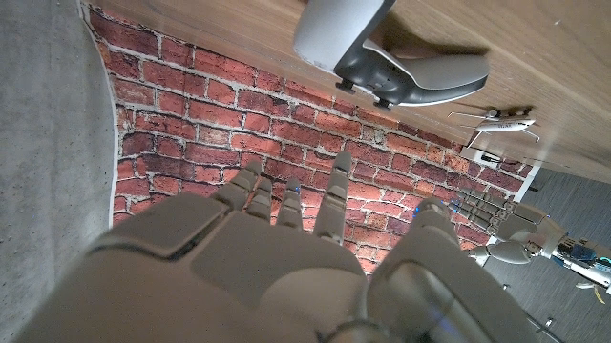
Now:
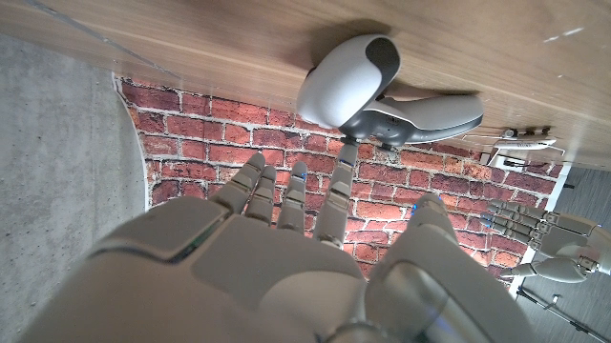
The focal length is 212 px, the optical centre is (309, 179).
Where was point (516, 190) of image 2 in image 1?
[488, 185]
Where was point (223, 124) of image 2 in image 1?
[207, 79]
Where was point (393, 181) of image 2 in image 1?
[376, 162]
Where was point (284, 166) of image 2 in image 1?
[269, 134]
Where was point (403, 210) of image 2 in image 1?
[382, 191]
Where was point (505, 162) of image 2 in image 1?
[483, 156]
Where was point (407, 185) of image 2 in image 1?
[389, 168]
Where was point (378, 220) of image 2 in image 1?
[357, 199]
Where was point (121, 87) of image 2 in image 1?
[89, 16]
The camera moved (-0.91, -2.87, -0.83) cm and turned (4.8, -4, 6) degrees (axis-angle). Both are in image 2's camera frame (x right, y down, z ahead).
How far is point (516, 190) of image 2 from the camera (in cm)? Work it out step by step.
In image 1: (488, 185)
Lens distortion: small
Corrected for the turn = (488, 185) rotated by (-4.8, 4, -6) degrees = (516, 183)
Disparity in y = 183 - 190 = -7 px, too small to triangulate
Depth ≈ 93.0 cm
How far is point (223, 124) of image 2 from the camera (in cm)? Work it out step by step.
In image 1: (207, 79)
Lens distortion: small, but non-square pixels can throw off triangulation
Depth ≈ 73.4 cm
